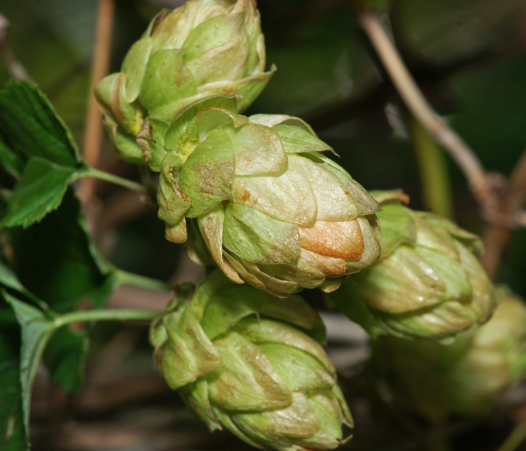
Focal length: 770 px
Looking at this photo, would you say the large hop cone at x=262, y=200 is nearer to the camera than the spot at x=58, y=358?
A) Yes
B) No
A) Yes
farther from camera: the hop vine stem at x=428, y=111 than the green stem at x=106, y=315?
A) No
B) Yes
B) Yes
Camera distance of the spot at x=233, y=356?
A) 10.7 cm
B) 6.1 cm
A) 10.7 cm
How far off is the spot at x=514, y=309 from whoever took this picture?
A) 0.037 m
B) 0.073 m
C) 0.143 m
C) 0.143 m
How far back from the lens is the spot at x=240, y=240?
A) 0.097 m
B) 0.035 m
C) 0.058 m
A) 0.097 m
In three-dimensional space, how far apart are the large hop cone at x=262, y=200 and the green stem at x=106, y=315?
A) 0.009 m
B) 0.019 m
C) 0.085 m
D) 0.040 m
D) 0.040 m
